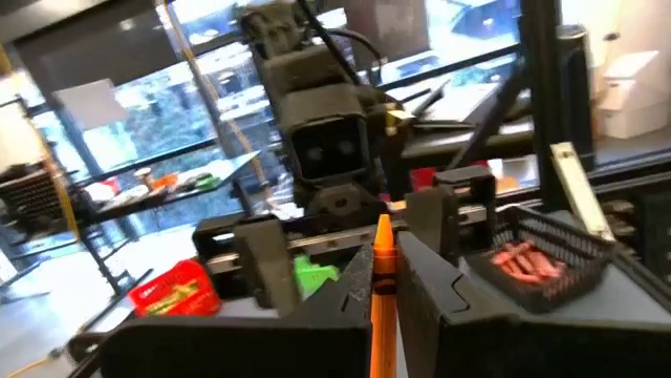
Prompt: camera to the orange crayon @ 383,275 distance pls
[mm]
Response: About 90 mm.

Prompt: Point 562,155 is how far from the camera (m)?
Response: It's about 0.479 m away.

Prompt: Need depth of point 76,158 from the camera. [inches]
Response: Estimated at 128.6 in.

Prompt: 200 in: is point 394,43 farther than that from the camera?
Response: nope

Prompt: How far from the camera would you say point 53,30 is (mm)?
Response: Maybe 2900 mm.

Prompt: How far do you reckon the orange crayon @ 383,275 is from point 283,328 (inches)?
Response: 2.3 in

